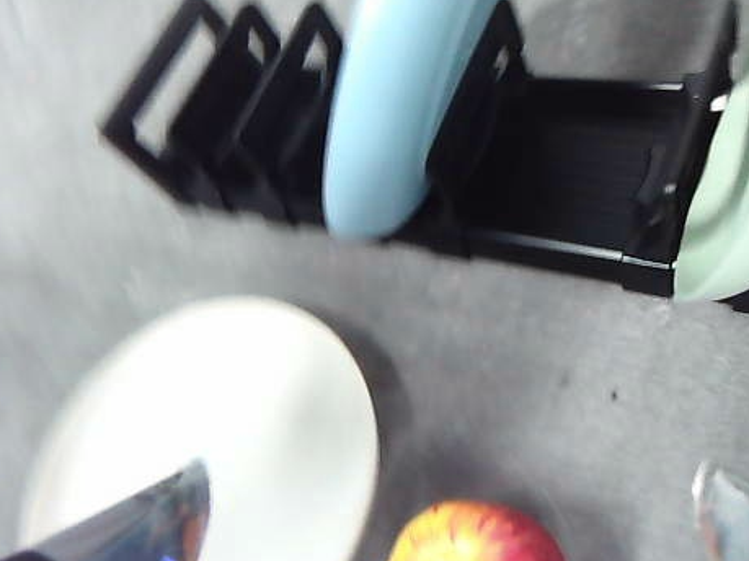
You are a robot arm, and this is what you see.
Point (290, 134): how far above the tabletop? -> About 3 centimeters
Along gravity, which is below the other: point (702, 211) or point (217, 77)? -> Point (702, 211)
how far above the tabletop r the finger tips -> About 20 centimeters
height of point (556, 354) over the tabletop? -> About 0 centimeters
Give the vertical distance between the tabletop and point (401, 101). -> About 14 centimeters
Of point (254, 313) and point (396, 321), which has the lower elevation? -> Point (396, 321)
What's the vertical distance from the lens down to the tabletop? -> About 32 centimeters
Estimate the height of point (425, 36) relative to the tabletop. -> About 15 centimeters
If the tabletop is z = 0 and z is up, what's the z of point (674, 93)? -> About 2 centimeters
